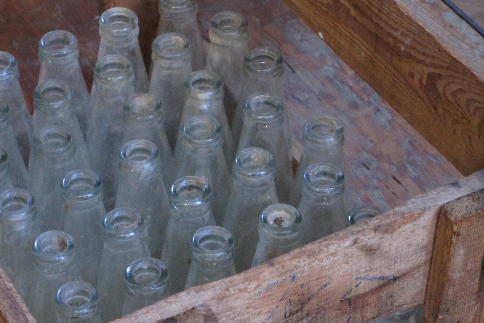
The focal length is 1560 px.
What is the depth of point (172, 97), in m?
1.32
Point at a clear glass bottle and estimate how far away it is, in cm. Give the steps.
Location: (108, 119)
Endpoints: (108, 209), (113, 55)
Size in the image = sqrt((113 - 108)^2 + (209 - 55)^2) = 154 px
Actual size: about 12.7 cm
Depth = focal length * actual size / size in the image = 1560 * 12.7 / 154 = 128.6 cm
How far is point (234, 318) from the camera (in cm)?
98.7
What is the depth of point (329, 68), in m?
1.63
